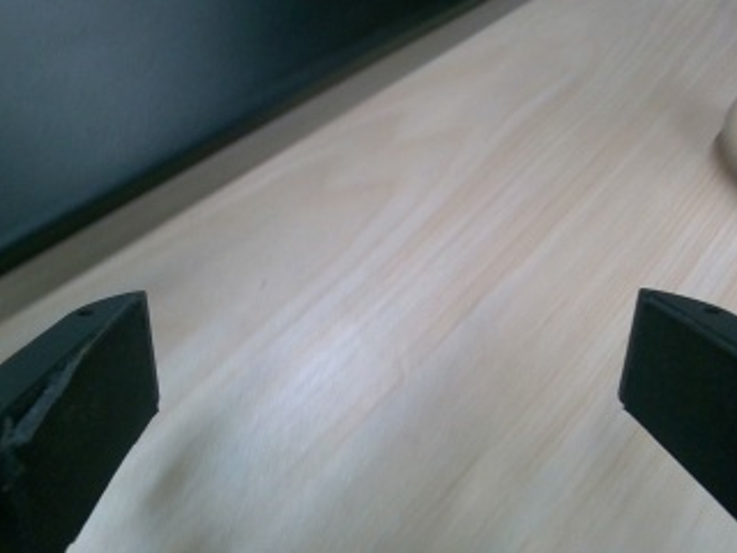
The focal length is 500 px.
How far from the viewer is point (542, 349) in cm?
14.7

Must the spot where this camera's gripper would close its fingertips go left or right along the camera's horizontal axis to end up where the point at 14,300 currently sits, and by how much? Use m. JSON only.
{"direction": "left", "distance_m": 0.099}

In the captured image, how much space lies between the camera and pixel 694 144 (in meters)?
0.210

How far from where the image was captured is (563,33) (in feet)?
0.819

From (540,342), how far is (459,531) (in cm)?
5.9

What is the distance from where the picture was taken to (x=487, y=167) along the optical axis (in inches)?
7.39

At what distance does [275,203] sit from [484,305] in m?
0.074

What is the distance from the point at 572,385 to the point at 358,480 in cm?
6.6

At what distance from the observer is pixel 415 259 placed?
0.160 meters

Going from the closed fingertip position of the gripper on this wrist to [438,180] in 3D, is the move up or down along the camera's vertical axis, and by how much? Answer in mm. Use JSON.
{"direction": "up", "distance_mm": 42}

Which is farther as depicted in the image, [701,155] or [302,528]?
[701,155]

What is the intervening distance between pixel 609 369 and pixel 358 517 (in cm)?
8.2

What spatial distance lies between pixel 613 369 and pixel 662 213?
0.073m

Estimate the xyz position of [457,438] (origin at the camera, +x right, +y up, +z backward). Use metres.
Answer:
(0.022, -0.041, -0.129)

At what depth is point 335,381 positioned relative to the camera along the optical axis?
133 mm

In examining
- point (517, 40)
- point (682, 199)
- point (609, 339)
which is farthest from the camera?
point (517, 40)

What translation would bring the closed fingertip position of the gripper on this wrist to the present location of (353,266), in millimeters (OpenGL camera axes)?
(-8, 11, -41)

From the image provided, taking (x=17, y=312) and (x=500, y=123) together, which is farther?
(x=500, y=123)

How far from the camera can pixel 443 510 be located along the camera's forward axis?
11.8 cm

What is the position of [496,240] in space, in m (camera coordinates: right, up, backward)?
(0.042, 0.012, -0.169)

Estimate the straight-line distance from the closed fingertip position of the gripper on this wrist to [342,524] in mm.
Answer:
49

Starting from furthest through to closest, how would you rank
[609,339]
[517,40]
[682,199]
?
[517,40], [682,199], [609,339]

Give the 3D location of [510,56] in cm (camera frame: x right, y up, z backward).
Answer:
(6.4, 10.0, -23.1)

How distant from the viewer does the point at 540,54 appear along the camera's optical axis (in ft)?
0.771

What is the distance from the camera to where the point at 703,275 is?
171 mm

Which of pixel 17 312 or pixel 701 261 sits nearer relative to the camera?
pixel 17 312
